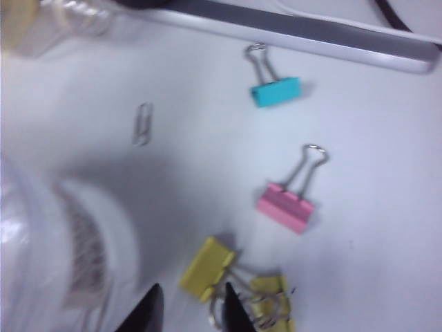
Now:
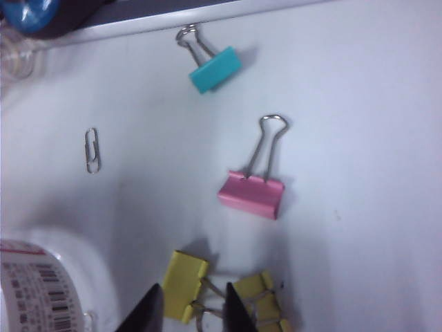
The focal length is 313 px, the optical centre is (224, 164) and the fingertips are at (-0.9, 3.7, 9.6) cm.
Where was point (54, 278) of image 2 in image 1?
[94, 231]
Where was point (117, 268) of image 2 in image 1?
[145, 237]
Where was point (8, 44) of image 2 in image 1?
out of view
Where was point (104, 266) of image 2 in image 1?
[133, 233]
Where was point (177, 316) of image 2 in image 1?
[197, 293]
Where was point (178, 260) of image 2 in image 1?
[211, 245]
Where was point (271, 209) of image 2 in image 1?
[298, 224]
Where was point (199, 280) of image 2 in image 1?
[222, 268]
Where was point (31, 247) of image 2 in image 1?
[65, 195]
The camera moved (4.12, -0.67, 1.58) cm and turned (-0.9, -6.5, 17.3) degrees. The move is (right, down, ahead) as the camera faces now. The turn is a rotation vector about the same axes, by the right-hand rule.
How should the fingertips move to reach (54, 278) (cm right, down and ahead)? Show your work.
Same point in image 1: (94, 231)
Lens distortion: small
Without the rotation = (94, 231) rotated by (0.9, 6.5, -17.3) degrees = (157, 253)
Disparity in x = 157 − 54 = 103 px
Pixels from centre = 157 − 224 = -67 px
Depth = (focal length × move right − pixels from centre × move ahead) ÷ disparity = (313 × 4.12 − (-67) × 1.58) ÷ 103 = (1289.56 − (-105.86)) ÷ 103 = 1395.42 ÷ 103 = 13.5 cm
Right of the camera = (x − centre x) × depth ÷ focal length = (54 − 224) × 13.5 ÷ 313 = -7.3 cm
Down from the camera = (y − centre y) × depth ÷ focal length = (278 − 164) × 13.5 ÷ 313 = 4.9 cm
From the fingertips = (right, down, depth) − fingertips = (-7.3, 4.9, 13.5) − (-0.9, 3.7, 9.6) = (-6.4, 1.2, 3.9) cm
Between the fingers? no
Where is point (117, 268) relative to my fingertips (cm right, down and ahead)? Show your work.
Same point in image 1: (145, 237)
Lens distortion: small
Without the rotation = (145, 237) rotated by (0.9, 6.5, -17.3) degrees = (205, 245)
Disparity in x = 205 − 117 = 88 px
Pixels from centre = 205 − 224 = -19 px
Depth = (focal length × move right − pixels from centre × move ahead) ÷ disparity = (313 × 4.12 − (-19) × 1.58) ÷ 88 = (1289.56 − (-30.02)) ÷ 88 = 1319.58 ÷ 88 = 15.0 cm
Right of the camera = (x − centre x) × depth ÷ focal length = (117 − 224) × 15.0 ÷ 313 = -5.1 cm
Down from the camera = (y − centre y) × depth ÷ focal length = (268 − 164) × 15.0 ÷ 313 = 5.0 cm
From the fingertips = (right, down, depth) − fingertips = (-5.1, 5.0, 15.0) − (-0.9, 3.7, 9.6) = (-4.2, 1.3, 5.4) cm
Between the fingers? no
